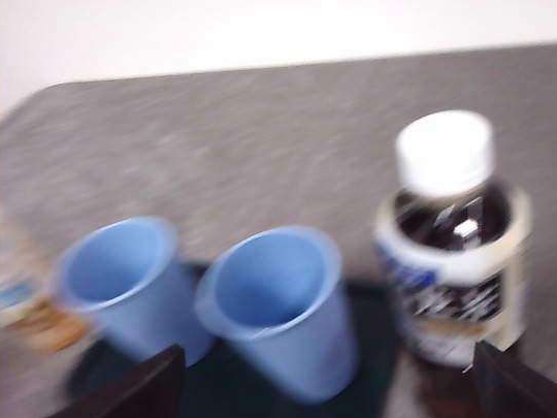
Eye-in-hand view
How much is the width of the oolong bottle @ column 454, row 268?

around 60 millimetres

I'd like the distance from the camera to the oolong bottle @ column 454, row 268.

around 178 millimetres

